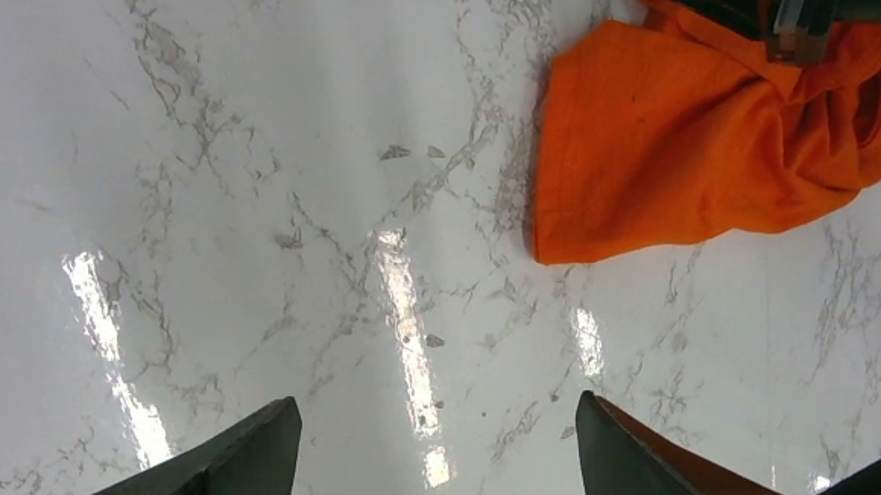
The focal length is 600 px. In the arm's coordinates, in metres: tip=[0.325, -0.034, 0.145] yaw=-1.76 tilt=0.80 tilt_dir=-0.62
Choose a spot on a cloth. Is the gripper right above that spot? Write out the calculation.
Cloth: at (681, 138)
Where the gripper would land: (322, 332)
Offset right in the picture ≈ 0.186 m
Offset up in the picture ≈ 0.092 m
Picture right, in the arm's axes = (cos(yaw), sin(yaw)) = (cos(-1.76), sin(-1.76)) = (-0.188, -0.982)
Picture up, in the arm's axes = (-sin(yaw), cos(yaw)) = (0.982, -0.188)
Move = offset right · picture right + offset up · picture up = 0.186 · (-0.188, -0.982) + 0.092 · (0.982, -0.188) = (0.055, -0.200) m
Target = tip + move = (0.325, -0.034) + (0.055, -0.200) = (0.380, -0.234) m
Distance to move = √(0.055² + (-0.200)²) = 0.207 m
Lined up (within 0.02 m)? 0.207 ≥ 0.02, so no
